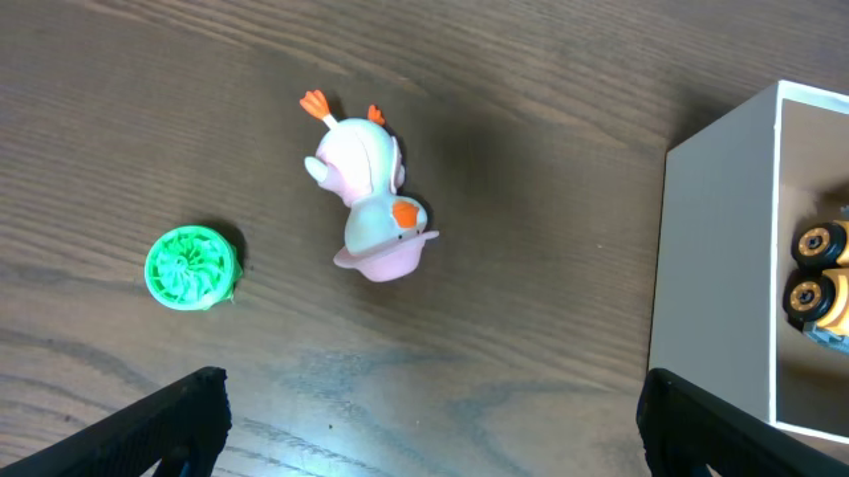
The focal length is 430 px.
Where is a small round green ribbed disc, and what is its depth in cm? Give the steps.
Position in the image: (193, 265)
Opposite edges: (193, 225), (193, 310)
Span in pixels = 310 - 225 = 85 px
Real span ≈ 5.2 cm
Distance = focal length * real span / span in pixels = 430 * 5.2 / 85 = 26.3 cm
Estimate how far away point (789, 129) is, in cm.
26.3
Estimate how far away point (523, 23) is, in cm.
35.1
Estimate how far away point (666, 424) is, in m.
0.08
